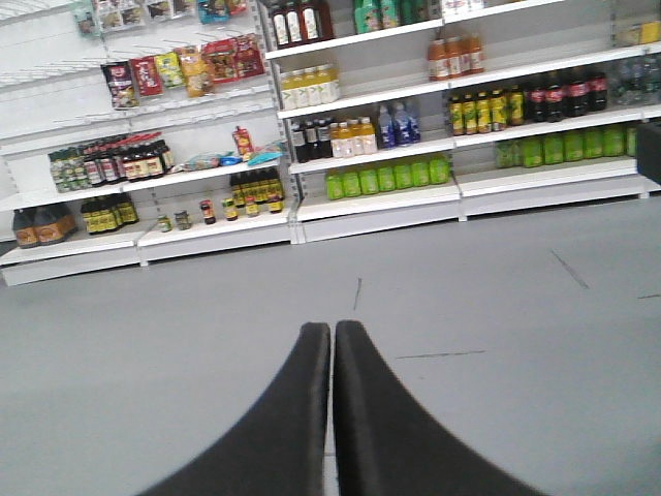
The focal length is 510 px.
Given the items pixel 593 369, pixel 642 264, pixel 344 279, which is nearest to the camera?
pixel 593 369

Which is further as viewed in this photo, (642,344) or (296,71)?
(296,71)

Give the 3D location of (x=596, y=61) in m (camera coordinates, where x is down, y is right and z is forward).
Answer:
(-0.817, 1.268, 2.440)

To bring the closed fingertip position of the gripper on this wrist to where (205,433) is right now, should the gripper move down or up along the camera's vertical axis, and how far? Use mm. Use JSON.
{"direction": "down", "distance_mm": 556}

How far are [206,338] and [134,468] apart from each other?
649 millimetres

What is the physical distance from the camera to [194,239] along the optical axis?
2841 mm

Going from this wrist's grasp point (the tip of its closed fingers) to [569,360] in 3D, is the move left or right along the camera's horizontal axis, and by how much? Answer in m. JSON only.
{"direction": "right", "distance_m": 0.711}

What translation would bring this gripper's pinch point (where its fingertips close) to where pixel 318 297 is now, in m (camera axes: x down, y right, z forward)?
(0.244, -0.046, 2.064)

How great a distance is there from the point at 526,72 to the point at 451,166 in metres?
0.65

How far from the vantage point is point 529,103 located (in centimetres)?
264.6

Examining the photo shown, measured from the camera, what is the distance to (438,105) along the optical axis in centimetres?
284.8

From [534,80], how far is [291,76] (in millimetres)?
1261

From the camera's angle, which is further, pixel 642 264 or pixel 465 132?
pixel 465 132

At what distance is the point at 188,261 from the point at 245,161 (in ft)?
2.11

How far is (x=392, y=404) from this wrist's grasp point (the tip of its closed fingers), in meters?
0.04

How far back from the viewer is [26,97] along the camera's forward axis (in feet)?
9.80

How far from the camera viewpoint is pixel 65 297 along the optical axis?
2.69m

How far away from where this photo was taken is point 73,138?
3073mm

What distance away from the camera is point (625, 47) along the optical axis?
2526 mm

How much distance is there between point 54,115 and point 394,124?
1.99 meters

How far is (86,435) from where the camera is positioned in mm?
1597

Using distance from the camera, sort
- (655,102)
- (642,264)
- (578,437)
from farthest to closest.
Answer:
(655,102) > (642,264) > (578,437)

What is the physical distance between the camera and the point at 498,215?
267.2cm

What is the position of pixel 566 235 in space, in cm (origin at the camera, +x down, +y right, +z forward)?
(0.8, 106.8, 231.4)

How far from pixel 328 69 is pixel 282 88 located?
0.26 metres

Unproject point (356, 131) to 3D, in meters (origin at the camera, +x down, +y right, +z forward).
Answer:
(-0.528, 0.143, 2.653)

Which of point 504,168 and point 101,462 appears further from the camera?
point 504,168
